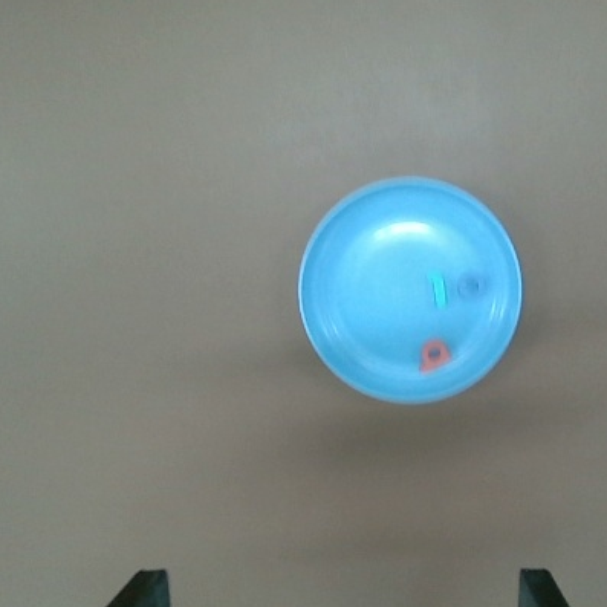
In the gripper's frame, the blue plate at (412, 275) sits relative to its pointing line, up or down, at 0.10 m up.
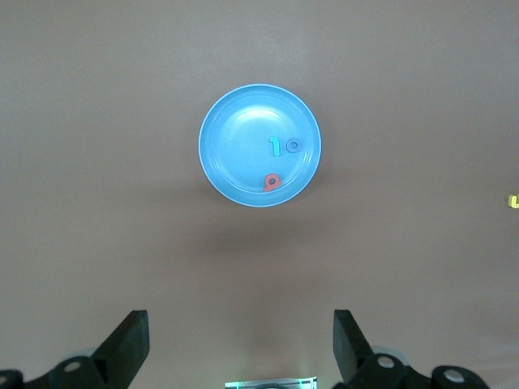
In the gripper's frame, the blue plate at (260, 137) sits relative to its pointing line, up or down, at 0.13 m up.
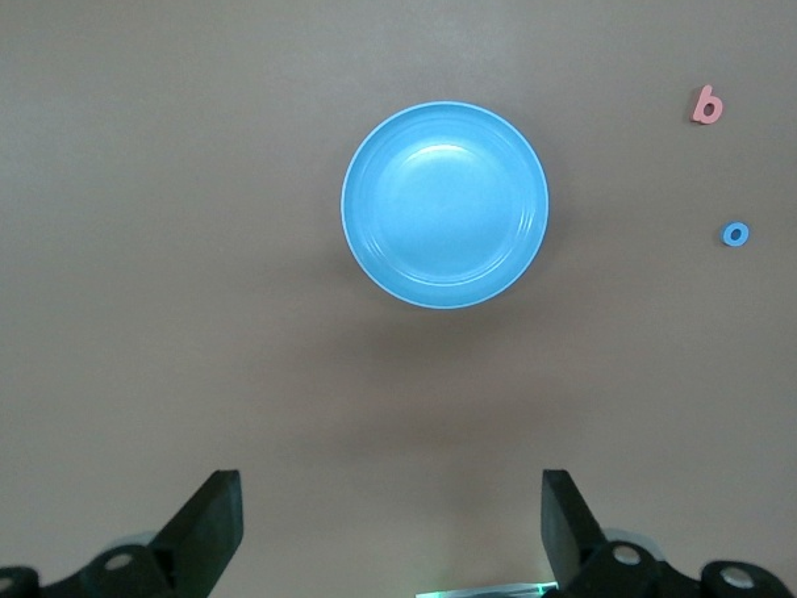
In the gripper's frame, the blue plate at (445, 203) sits relative to its pointing line, up or down, at 0.12 m up.
